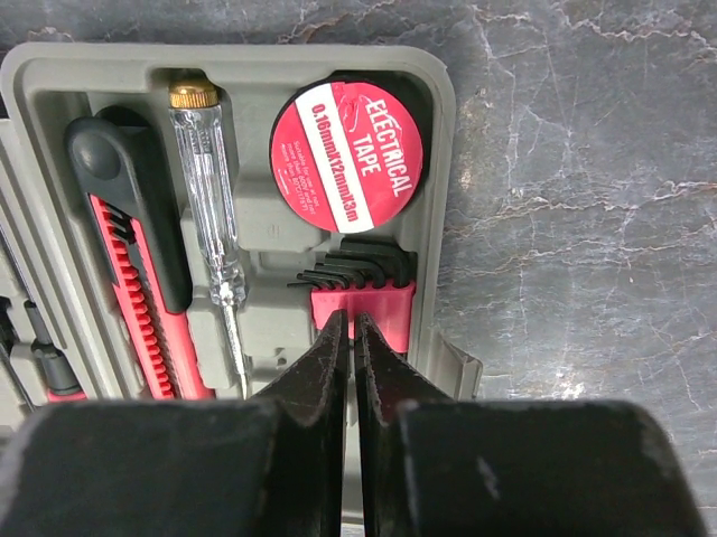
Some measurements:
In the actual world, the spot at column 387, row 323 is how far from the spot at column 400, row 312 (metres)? Best guess: 0.006m.
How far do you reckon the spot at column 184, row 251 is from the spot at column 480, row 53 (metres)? About 0.112m.
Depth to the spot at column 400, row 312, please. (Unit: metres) 0.147m from the camera.
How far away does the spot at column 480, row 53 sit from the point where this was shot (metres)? 0.123m, roughly.
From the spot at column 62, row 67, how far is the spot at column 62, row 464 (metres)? Approximately 0.123m.
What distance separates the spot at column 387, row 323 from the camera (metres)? I'd say 0.150m.
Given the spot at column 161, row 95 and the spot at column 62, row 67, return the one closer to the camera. Pretty sure it's the spot at column 62, row 67.
